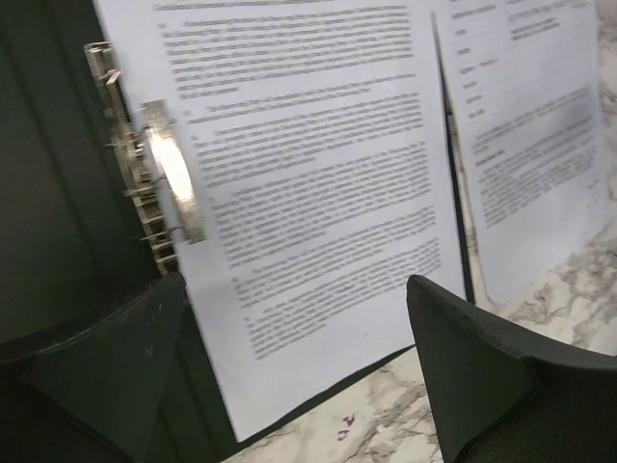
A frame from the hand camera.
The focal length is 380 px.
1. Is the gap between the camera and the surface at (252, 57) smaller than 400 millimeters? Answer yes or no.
yes
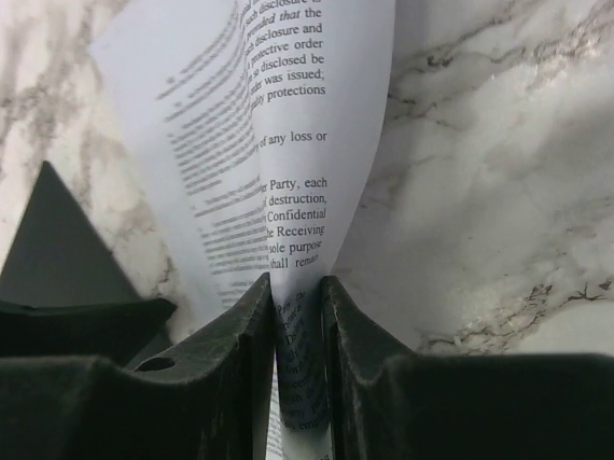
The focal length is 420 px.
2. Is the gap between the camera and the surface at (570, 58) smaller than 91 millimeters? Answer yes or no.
no
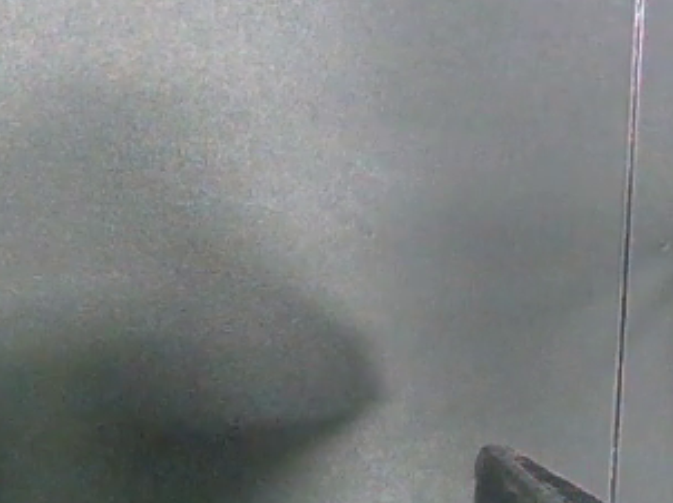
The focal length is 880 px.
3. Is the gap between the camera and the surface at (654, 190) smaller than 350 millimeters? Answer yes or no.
yes
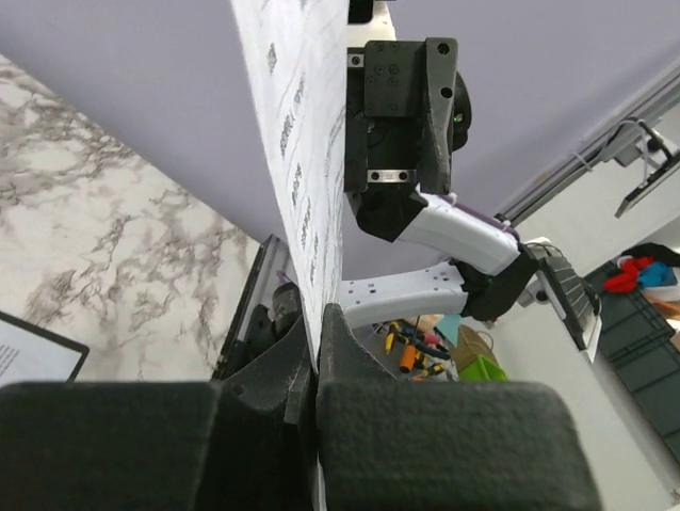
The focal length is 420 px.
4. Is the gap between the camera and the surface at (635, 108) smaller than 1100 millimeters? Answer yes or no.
yes
